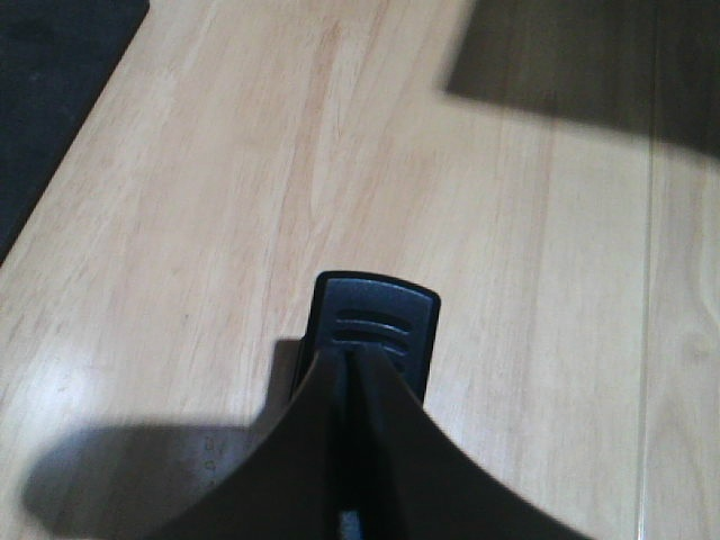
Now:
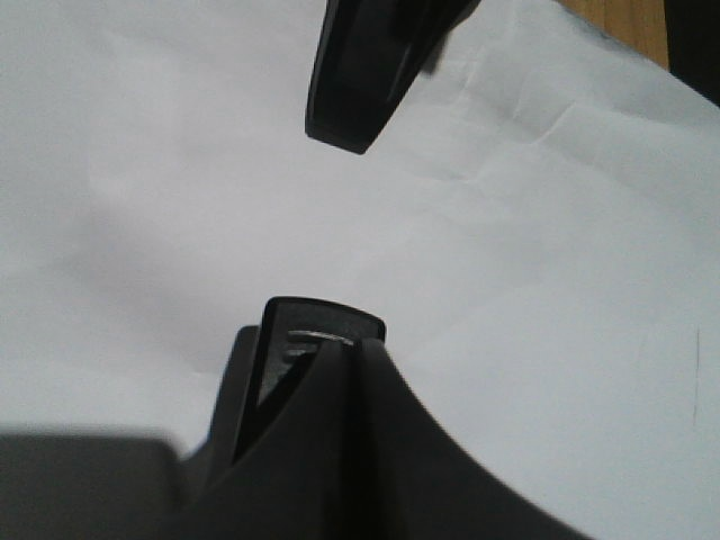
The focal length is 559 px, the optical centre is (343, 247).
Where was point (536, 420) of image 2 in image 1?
[573, 378]
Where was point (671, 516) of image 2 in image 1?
[706, 466]
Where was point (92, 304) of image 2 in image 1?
[198, 285]
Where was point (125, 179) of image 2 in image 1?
[218, 186]
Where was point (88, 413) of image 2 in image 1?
[199, 368]
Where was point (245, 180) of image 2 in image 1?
[313, 181]
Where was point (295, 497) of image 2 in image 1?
on the gripper
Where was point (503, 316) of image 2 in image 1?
[543, 288]
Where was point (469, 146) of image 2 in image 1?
[511, 138]
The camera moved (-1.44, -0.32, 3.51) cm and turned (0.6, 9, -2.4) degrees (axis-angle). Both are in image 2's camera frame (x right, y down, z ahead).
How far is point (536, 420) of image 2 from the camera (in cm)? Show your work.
Match in image 1: (573, 378)
Lens distortion: small
With the camera's turn undone = (573, 378) rotated by (-0.6, -9, 2.4) degrees = (471, 385)
Parallax in x = 471 - 536 = -65 px
Pixels from centre = 471 - 343 = 128 px
Depth = (focal length × move right - pixels from centre × move ahead) / parallax = (559 × (-1.44) - 128 × 3.51) / (-65) = (-804.96 - 449.28) / (-65) = -1254.24 / (-65) = 19.3 cm
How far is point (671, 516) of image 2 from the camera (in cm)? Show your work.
Match in image 1: (706, 466)
Lens distortion: small
With the camera's turn undone = (706, 466) rotated by (-0.6, -9, 2.4) degrees = (585, 467)
Parallax in x = 585 - 671 = -86 px
Pixels from centre = 585 - 343 = 242 px
Depth = (focal length × move right - pixels from centre × move ahead) / parallax = (559 × (-1.44) - 242 × 3.51) / (-86) = (-804.96 - 849.42) / (-86) = -1654.38 / (-86) = 19.2 cm
